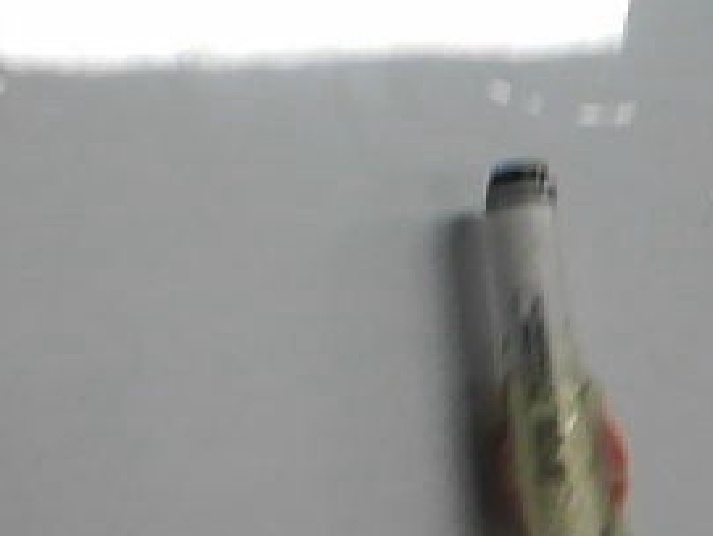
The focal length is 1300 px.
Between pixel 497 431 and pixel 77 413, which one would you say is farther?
pixel 497 431

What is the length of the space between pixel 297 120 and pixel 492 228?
47mm

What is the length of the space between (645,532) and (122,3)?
155 mm

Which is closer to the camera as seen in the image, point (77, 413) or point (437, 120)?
point (77, 413)

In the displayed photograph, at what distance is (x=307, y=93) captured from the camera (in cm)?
26.9

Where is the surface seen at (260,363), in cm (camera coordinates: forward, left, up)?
(25.6, 1.9, -1.9)

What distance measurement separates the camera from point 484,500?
0.878 ft

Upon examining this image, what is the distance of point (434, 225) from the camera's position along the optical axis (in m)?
0.274

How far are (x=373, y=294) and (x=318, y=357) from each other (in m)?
0.018

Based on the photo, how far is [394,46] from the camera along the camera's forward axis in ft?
0.912

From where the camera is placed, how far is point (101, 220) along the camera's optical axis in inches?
9.87

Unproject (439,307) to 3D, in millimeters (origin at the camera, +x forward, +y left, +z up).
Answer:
(271, -17, -8)

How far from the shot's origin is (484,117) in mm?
282

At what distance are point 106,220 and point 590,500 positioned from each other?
0.114m

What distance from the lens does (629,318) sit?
0.285 metres

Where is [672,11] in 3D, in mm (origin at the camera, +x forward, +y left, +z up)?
(303, -74, 60)

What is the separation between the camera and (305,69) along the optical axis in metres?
0.270

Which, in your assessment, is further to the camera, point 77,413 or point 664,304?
point 664,304

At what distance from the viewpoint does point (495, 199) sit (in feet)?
0.906

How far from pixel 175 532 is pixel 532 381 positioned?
7.9cm

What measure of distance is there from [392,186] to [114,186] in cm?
5.8
